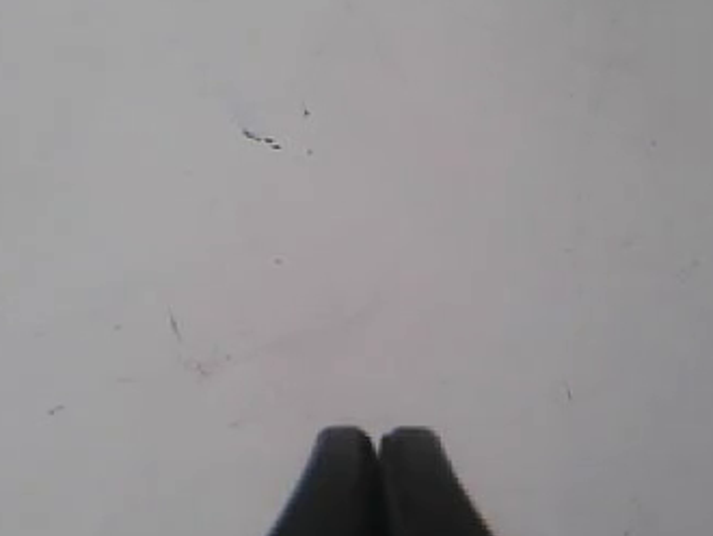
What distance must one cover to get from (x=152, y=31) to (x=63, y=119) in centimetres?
4.8

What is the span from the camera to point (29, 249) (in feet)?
0.95

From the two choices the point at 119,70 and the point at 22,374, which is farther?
the point at 119,70

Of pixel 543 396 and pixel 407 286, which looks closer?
pixel 543 396

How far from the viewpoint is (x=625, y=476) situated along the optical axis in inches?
9.16

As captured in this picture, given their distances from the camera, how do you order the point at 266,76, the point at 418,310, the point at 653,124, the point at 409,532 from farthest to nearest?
1. the point at 266,76
2. the point at 653,124
3. the point at 418,310
4. the point at 409,532

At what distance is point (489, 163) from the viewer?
29.9cm

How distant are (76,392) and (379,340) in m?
0.07

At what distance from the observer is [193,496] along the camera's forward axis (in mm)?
236

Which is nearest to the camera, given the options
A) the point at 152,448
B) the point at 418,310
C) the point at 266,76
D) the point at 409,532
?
the point at 409,532

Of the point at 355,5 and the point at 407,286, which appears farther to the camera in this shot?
the point at 355,5

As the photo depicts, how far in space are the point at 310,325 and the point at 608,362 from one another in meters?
0.07

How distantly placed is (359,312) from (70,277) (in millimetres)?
78

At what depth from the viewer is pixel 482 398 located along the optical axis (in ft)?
0.81

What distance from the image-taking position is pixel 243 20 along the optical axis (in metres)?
0.35

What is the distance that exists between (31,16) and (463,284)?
0.19 meters

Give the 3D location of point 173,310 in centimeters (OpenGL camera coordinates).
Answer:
(-4.6, -1.1, -27.1)

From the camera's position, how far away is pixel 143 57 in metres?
0.34

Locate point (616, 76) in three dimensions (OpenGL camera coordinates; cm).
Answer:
(7.9, 5.8, -32.1)

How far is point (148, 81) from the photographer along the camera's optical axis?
33.3 cm

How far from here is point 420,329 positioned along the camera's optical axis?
0.26 meters

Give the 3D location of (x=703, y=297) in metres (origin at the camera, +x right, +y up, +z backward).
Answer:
(0.086, -0.007, -0.263)

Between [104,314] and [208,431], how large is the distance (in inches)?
1.84
